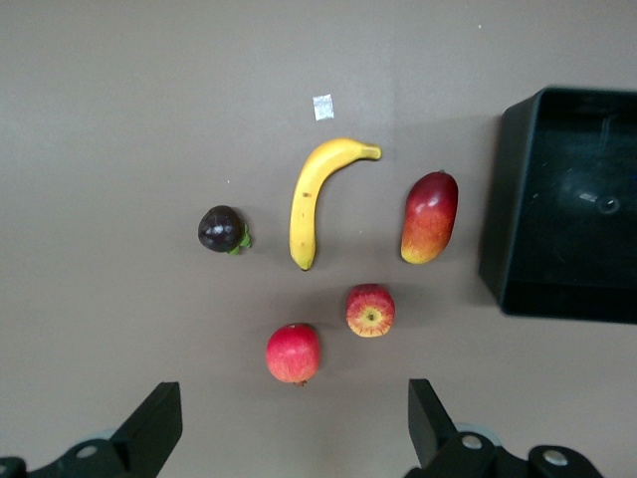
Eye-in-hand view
Distance, the banana at (312, 199) to the apple at (370, 310), in inches? Return JSON. Answer: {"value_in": 6.3}
Depth estimate for the spot at pixel (401, 424), please. (Unit: inches) Return JSON. Answer: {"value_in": 23.2}
Find the real distance, not the image one, between the spot at pixel (363, 415) and the box at (518, 199). (Unit: inches) Return JSON. Answer: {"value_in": 15.3}
How far is the spot at pixel (107, 189) from me, looking through this camera, in inches? Return JSON. Answer: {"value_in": 21.5}
ok so the box at (518, 199) and the spot at pixel (94, 144), which one is further away from the camera in this shot
Return JSON. Answer: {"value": "spot at pixel (94, 144)"}
Estimate how far from the lens the spot at pixel (363, 415) is. (Unit: inches) Return JSON. Answer: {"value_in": 23.3}
Where along the depth axis is the apple at (370, 310), counting from the camera, in inches? Return JSON. Answer: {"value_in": 19.5}
Find the depth of the banana at (312, 199). (Unit: inches) Return JSON. Answer: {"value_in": 19.5}
